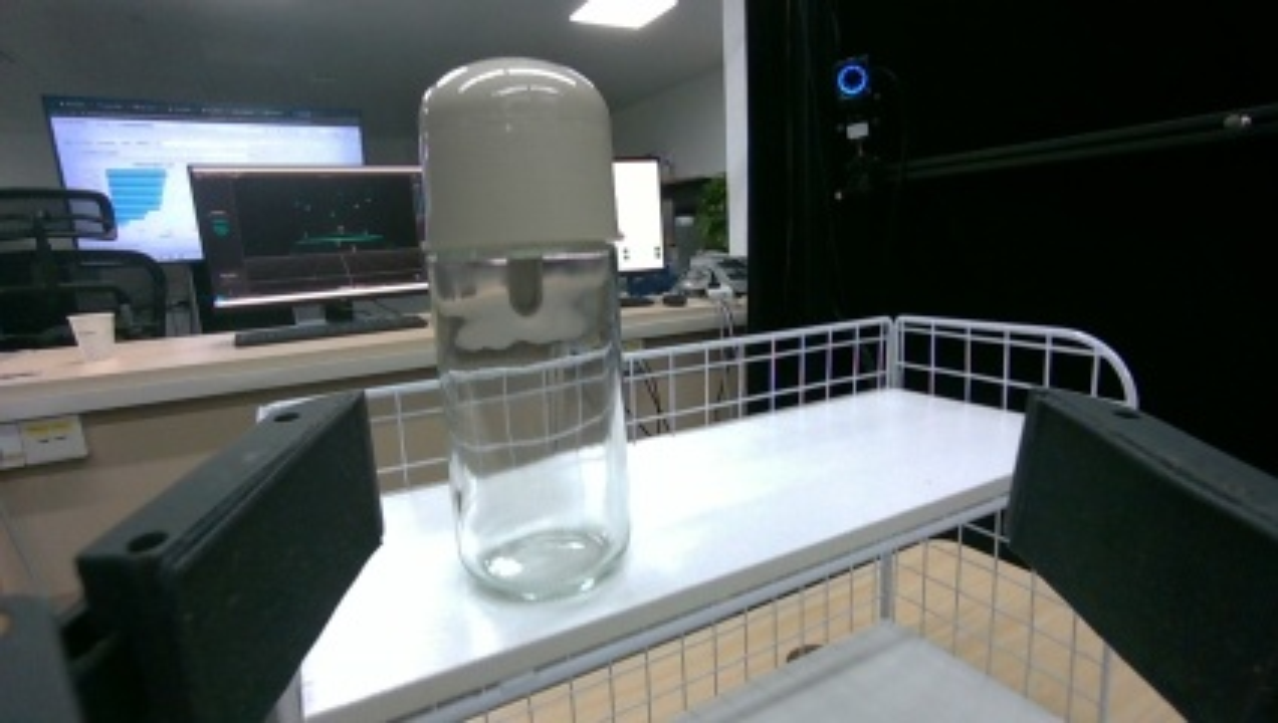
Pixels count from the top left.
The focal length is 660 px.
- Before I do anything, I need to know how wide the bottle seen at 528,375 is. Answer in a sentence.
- The bottle seen at 528,375 is approximately 5.6 cm in width.
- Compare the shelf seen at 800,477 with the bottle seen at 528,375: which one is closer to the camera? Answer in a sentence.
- Between the shelf seen at 800,477 and the bottle seen at 528,375, the lens is nearest to the bottle.
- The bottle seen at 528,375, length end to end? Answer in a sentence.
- The span of the bottle seen at 528,375 along its longest direction is 16.3 cm.
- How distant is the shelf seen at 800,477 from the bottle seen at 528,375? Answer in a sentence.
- The actual distance between the bottle seen at 528,375 and the shelf seen at 800,477 is close to 16.4 cm.
